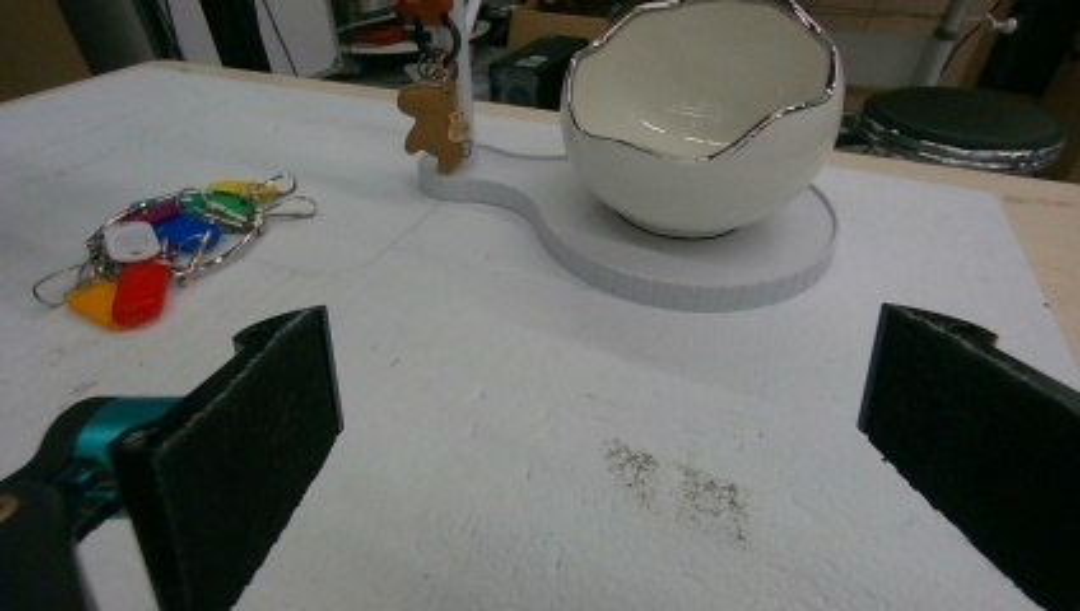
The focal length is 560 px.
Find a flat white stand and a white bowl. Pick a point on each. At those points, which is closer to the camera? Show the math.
Flat white stand: pixel (714, 260), depth ≈ 27.2 cm
White bowl: pixel (699, 108), depth ≈ 31.8 cm
Comparison: 27.2 < 31.8
Closer: flat white stand
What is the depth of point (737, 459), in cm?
19.9
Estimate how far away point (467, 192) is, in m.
0.34
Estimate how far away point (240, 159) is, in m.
0.40
